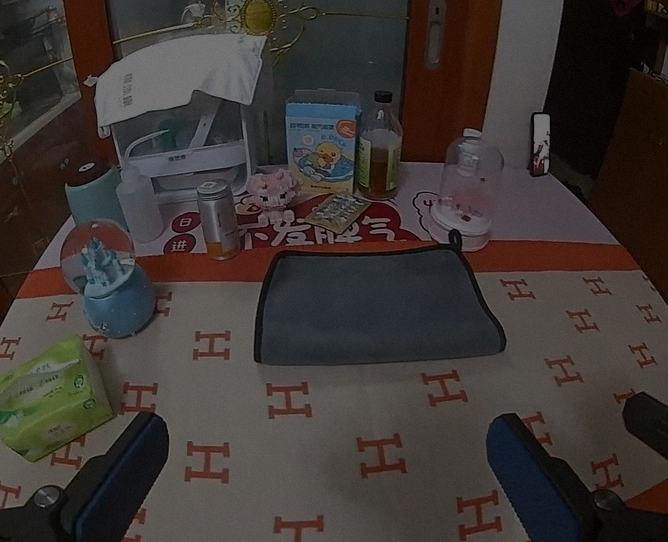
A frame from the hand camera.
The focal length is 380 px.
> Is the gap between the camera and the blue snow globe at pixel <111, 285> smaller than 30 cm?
No.
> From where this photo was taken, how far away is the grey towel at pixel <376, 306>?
47.4 cm.
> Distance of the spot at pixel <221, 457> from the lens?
33.2 cm.
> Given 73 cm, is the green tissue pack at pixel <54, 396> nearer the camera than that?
Yes.
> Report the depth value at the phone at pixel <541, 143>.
79.0 cm.
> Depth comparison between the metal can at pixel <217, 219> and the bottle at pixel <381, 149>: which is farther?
The bottle.
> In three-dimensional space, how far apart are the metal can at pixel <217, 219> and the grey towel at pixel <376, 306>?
24.7 cm.
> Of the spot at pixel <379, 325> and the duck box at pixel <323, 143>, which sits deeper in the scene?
The duck box at pixel <323, 143>.
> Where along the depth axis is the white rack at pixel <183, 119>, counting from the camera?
59.8 cm.
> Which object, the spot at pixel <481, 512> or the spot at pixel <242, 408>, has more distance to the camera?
The spot at pixel <242, 408>.
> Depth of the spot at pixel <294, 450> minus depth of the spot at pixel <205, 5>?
-24.1 cm.
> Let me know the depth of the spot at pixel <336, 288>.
49.7 cm.
